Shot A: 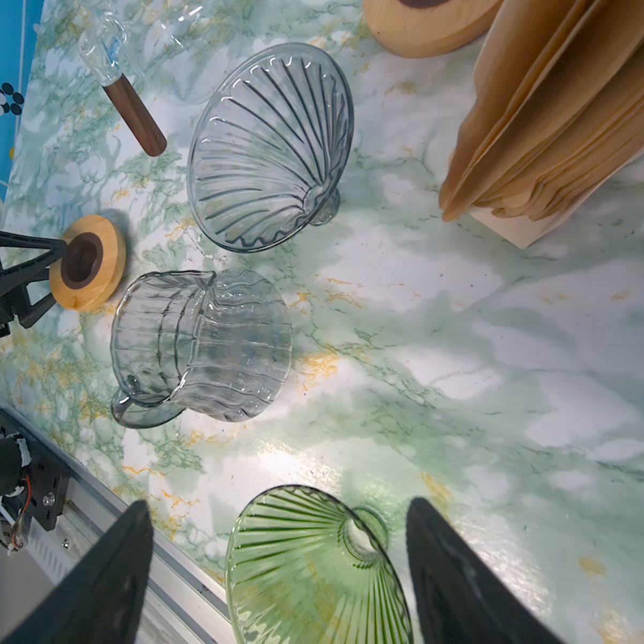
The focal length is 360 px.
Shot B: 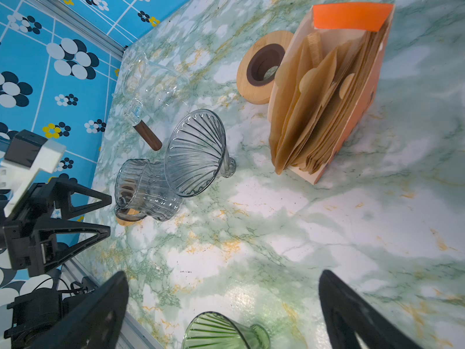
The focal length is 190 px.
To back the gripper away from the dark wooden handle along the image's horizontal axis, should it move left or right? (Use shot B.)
right
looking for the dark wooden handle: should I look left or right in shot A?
left
